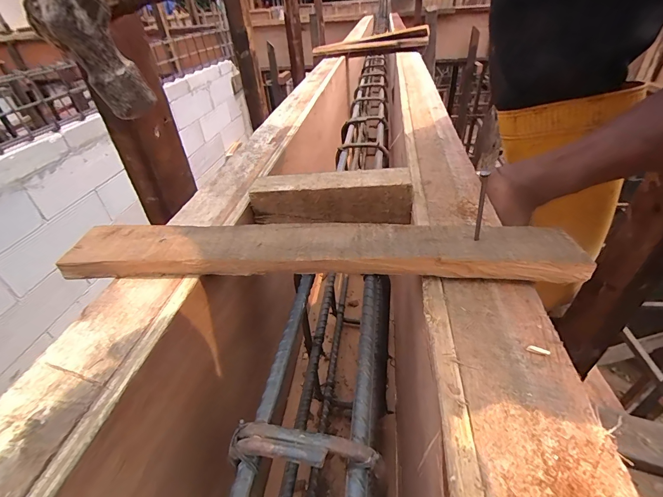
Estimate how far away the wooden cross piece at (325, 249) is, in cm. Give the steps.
Edges: (67, 252), (587, 255)
Physical size ≈ 35.8 cm
Size in the image = sqrt((587 - 67)^2 + (255 - 252)^2) = 520 px
Focal length ≈ 330 px
Distance from the camera = focal length * physical size / size in the image = 330 * 35.8 / 520 = 22.7 cm
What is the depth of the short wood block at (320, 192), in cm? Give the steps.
Edges: (249, 195), (411, 195)
Physical size ≈ 15.6 cm
Size in the image = 411 - 249 = 162 px
Distance from the camera = focal length * physical size / size in the image = 330 * 15.6 / 162 = 31.8 cm
